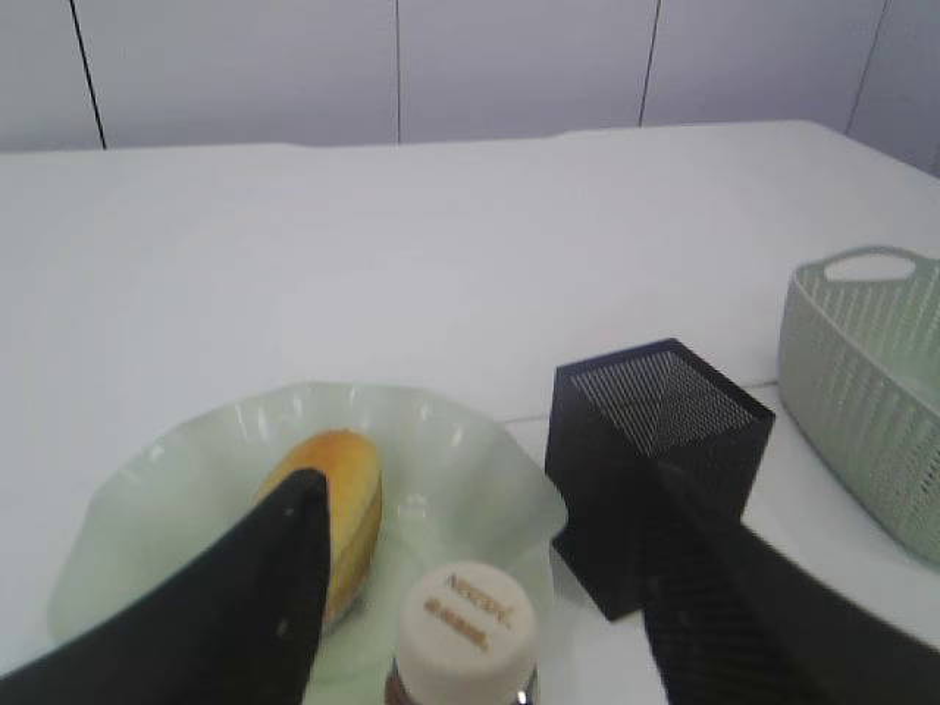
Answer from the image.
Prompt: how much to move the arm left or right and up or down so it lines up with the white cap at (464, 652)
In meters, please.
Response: 0.004 metres to the left; 0.046 metres down

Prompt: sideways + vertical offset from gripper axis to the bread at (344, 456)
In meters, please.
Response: 0.065 metres to the left; 0.112 metres down

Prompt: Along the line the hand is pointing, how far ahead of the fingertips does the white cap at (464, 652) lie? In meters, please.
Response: Around 0.018 metres

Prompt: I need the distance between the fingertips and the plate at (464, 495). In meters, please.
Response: Around 0.269 metres

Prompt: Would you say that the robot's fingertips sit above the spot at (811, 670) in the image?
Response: Yes

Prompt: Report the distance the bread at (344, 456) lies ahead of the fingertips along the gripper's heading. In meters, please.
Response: Around 0.205 metres

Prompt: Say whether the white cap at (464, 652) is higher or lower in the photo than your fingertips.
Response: Lower

